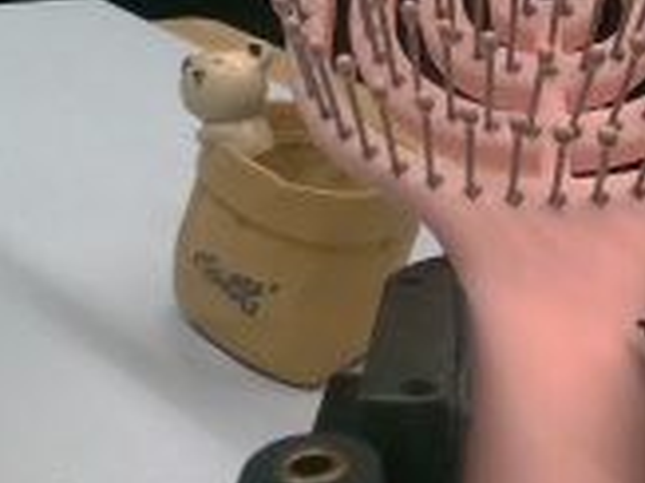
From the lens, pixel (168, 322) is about thirty-three centimetres away.
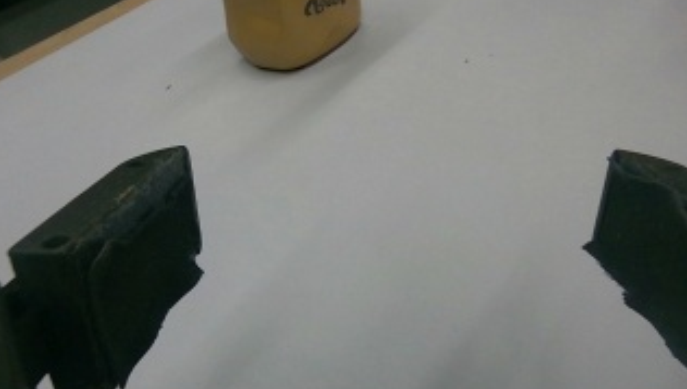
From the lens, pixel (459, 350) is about fourteen centimetres away.
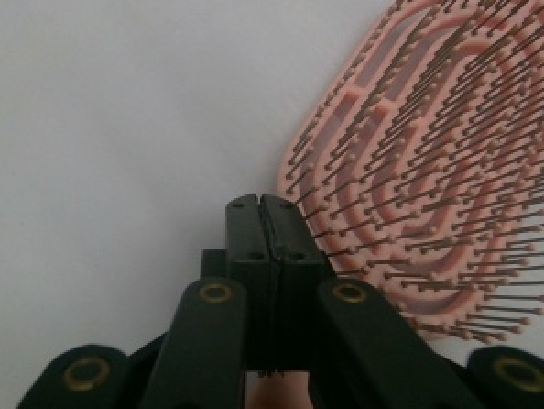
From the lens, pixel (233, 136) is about fourteen centimetres away.
